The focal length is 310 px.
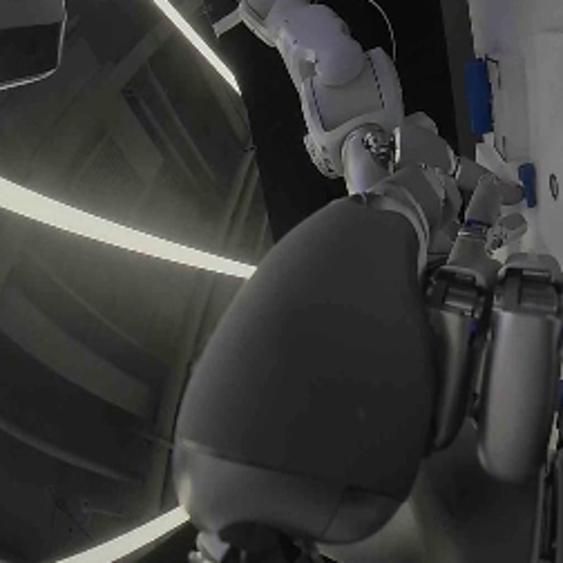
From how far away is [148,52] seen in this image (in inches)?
94.86

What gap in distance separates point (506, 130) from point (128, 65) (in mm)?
2987

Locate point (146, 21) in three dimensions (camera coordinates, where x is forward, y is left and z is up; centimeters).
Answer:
(241.1, 144.6, 185.6)

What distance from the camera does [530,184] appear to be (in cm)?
15.9

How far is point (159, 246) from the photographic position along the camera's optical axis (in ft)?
7.594

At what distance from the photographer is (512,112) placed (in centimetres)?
15.2

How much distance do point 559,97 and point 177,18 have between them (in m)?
2.393

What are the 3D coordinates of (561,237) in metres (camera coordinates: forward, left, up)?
(0.114, -0.150, 0.014)

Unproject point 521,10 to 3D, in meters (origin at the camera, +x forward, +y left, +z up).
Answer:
(0.113, -0.142, 0.138)

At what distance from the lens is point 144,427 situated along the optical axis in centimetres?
280.1

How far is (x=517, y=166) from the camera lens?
196mm

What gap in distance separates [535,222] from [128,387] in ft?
10.367

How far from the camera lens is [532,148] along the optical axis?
0.484ft

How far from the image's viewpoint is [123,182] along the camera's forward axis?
2.772 m

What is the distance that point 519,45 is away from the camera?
0.132m
